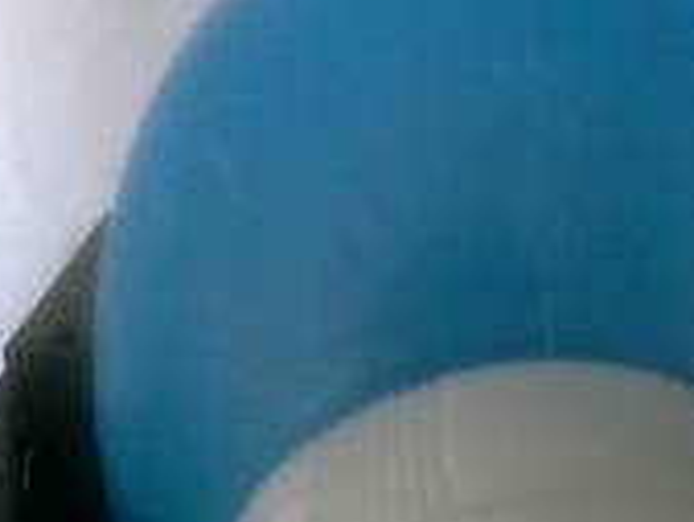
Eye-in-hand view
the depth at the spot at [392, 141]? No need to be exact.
8 cm.
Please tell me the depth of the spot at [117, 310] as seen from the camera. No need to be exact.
9 cm.
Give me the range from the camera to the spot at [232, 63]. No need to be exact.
8 cm.
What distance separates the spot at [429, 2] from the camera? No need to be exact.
8 cm.
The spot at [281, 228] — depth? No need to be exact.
8 cm.
